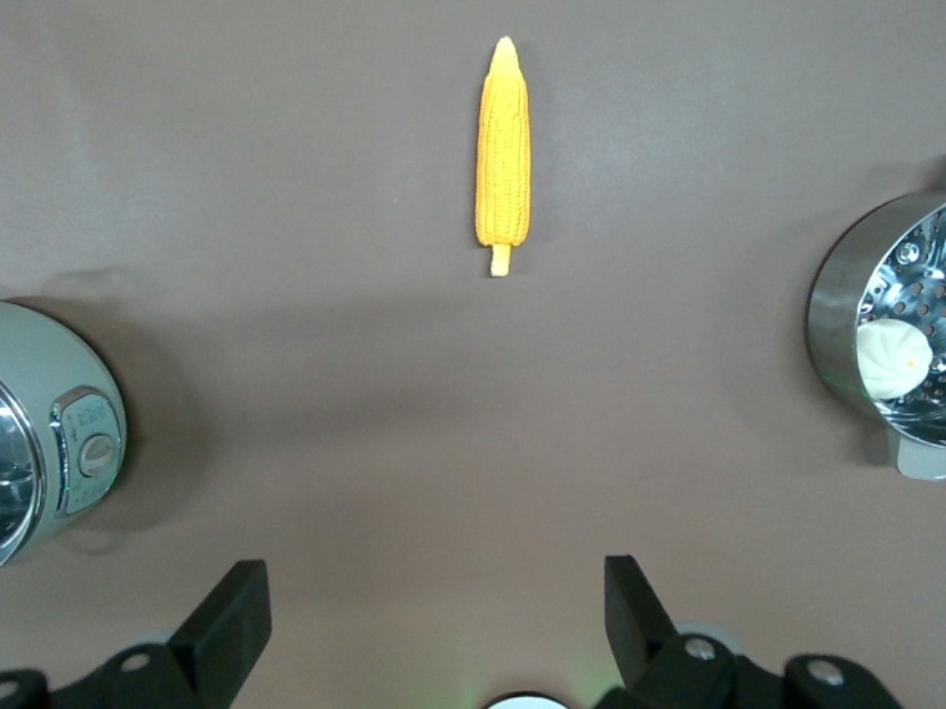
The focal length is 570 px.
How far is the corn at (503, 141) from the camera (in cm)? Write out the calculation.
Actual span ≈ 20.9 cm
Endpoints: (503, 37), (503, 275)
Span in the image = 275 - 37 = 238 px
Distance from the camera = focal length * actual span / span in the image = 570 * 20.9 / 238 = 50.1 cm
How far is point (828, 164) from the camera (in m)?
0.537
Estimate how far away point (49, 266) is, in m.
0.578
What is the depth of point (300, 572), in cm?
65.0
